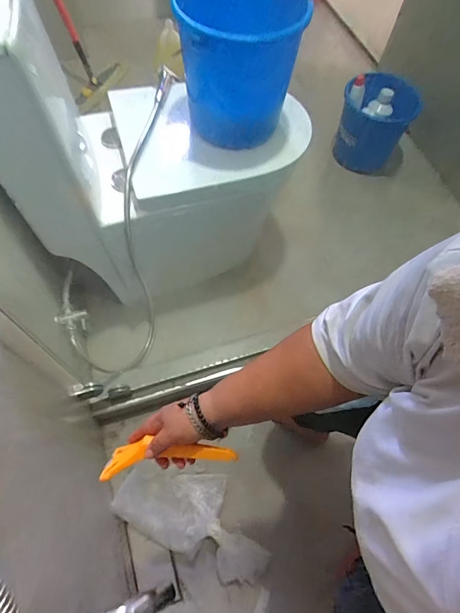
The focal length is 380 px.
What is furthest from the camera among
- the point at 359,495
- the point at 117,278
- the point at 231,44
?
the point at 117,278

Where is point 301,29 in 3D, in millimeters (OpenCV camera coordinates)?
(122, -475, 651)

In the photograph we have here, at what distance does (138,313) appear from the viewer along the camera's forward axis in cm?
118.3

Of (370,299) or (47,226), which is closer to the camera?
(370,299)

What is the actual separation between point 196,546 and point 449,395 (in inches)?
33.27

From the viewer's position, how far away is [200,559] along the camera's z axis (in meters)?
0.903

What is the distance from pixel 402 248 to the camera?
1278mm

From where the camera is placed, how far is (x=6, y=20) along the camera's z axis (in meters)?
0.525

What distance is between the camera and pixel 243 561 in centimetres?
88.0

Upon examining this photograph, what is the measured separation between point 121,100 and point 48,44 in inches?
8.16

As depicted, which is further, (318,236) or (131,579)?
(318,236)

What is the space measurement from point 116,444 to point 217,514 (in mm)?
327

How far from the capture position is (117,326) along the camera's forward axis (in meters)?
1.161

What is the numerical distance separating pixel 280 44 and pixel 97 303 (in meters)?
0.808

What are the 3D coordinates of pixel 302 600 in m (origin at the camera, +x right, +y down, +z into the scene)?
(0.166, 0.671, 0.867)

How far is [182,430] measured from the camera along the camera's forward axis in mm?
447

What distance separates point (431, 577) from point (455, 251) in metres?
0.191

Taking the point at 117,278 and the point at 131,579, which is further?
the point at 117,278

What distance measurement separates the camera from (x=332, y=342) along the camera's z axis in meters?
0.393

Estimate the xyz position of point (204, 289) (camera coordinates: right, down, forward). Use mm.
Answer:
(-82, -55, 1208)

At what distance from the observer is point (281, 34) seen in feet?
2.104

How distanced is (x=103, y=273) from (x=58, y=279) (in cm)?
11.0

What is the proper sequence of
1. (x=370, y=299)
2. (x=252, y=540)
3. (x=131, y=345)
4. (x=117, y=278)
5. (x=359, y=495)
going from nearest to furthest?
(x=359, y=495), (x=370, y=299), (x=252, y=540), (x=117, y=278), (x=131, y=345)
